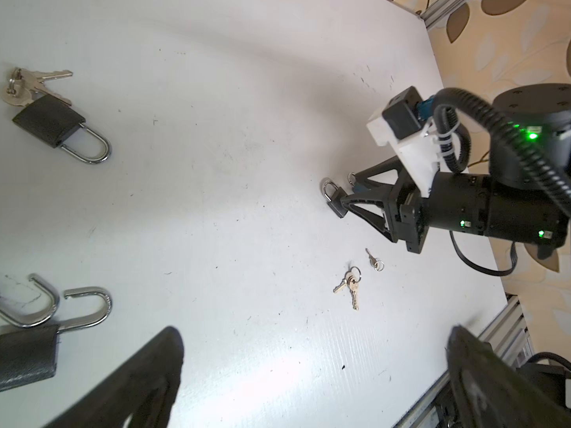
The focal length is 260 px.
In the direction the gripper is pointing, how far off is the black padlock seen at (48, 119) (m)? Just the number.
0.15

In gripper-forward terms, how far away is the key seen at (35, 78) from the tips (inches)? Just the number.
7

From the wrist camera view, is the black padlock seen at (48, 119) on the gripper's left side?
Yes.

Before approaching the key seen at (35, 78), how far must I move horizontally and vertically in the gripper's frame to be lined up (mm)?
left 229, up 69

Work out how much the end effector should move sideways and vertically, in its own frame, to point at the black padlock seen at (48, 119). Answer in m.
left 0.21, up 0.04

